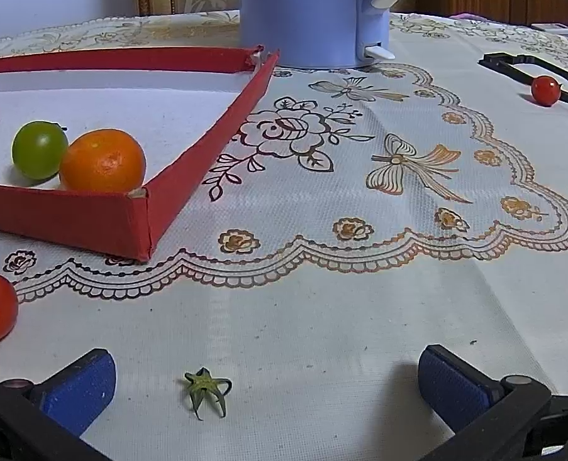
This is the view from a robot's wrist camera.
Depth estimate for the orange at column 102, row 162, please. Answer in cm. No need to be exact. I'd say 21 cm.
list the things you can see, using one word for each box, tomatoes, stem, tablecloth, container, gripper
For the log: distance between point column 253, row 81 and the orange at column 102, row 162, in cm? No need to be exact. Around 11 cm, point to point.
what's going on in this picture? an open gripper is over a table with a patterned cloth, where a small green stem lies near a red-edged box with round fruit in it.
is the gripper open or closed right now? it's open, with nothing held between its fingers.
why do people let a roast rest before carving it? resting lets the juices settle so less runs out when you cut it.
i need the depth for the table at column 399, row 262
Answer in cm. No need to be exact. Looks like 20 cm.
